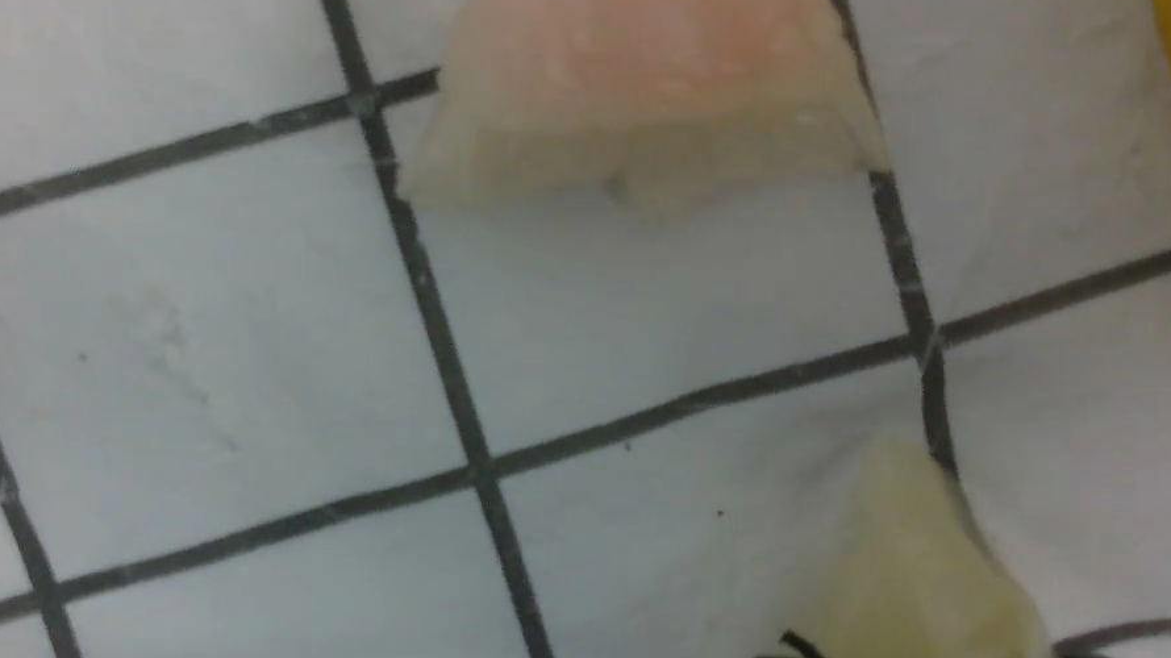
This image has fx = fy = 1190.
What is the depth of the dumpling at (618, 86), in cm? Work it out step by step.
Actual size ≈ 4.3 cm
Endpoints: (441, 86), (862, 86)
Size in the image = 862 − 441 = 421 px
Depth = focal length × actual size ÷ size in the image = 1190 × 4.3 ÷ 421 = 12.2 cm
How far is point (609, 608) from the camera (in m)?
0.130
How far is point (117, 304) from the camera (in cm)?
12.3
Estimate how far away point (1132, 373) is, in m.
0.130
